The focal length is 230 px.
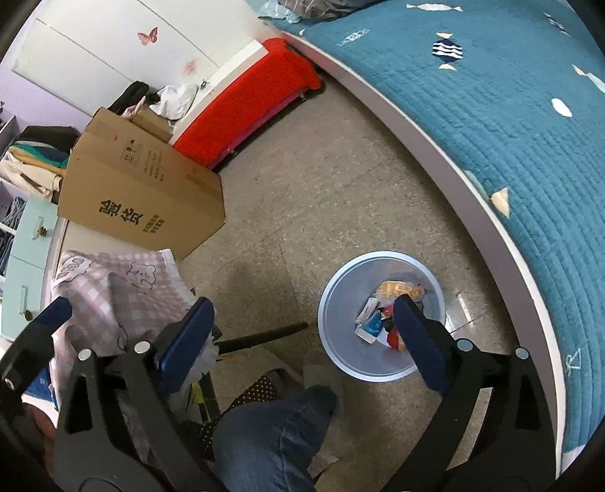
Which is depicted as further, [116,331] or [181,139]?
[181,139]

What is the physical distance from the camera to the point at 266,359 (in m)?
0.735

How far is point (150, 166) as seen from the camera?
32.02 inches

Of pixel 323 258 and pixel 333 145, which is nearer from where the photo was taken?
pixel 323 258

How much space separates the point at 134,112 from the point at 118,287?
3.535 ft

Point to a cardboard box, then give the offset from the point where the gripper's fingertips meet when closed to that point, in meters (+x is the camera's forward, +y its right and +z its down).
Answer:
(143, 204), offset (0.709, -0.697, -0.162)

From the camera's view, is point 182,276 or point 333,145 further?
point 182,276

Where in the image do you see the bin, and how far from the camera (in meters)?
[337,352], 0.414 meters

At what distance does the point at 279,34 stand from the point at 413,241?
3.883 ft

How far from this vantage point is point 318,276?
769 mm

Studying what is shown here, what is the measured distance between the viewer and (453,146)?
9.84 inches

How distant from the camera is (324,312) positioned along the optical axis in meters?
0.449

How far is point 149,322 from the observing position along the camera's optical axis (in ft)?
0.764

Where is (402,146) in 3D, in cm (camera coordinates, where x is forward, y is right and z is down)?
(74.3, 35.1, -31.0)

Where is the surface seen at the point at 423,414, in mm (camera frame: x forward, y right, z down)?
(450, 342, 519)

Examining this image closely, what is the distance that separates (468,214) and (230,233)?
991 mm

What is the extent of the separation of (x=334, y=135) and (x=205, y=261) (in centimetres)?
86.9

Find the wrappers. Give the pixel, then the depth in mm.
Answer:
(381, 318), 573 mm

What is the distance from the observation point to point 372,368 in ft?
1.302

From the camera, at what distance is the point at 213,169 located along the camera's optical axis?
1304 millimetres
